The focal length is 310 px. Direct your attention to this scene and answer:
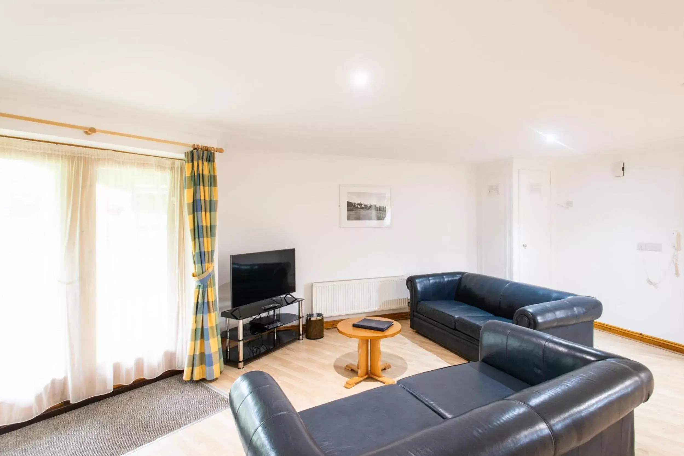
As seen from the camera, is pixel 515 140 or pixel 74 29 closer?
pixel 74 29

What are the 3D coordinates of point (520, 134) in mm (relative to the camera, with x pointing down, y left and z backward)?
(-1004, -1925, -3346)

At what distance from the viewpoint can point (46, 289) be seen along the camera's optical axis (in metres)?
2.43

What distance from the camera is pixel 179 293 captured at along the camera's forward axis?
3109 mm

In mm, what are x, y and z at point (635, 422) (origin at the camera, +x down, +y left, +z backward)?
(1468, -2218, -2344)

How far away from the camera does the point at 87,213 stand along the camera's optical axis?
260cm

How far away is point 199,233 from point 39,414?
5.82 feet

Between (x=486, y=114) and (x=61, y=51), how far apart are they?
2.94m

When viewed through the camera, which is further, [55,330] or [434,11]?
[55,330]

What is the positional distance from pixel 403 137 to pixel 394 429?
281 cm

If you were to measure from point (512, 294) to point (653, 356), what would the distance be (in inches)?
65.0

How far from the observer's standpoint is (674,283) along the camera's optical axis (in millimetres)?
3650

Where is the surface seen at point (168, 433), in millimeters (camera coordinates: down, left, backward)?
(1498, 1266, -2262)

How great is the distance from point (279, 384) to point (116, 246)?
6.46 feet

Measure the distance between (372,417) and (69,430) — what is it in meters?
2.30

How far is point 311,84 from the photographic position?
208 cm

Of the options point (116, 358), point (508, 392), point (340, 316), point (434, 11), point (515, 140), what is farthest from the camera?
point (340, 316)

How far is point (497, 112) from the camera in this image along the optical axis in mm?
2625

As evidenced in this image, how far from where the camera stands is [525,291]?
350cm

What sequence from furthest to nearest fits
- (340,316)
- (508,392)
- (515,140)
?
(340,316) → (515,140) → (508,392)

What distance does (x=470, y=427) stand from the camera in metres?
1.14

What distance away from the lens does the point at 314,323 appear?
13.1 ft

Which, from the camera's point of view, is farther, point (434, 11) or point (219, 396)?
point (219, 396)
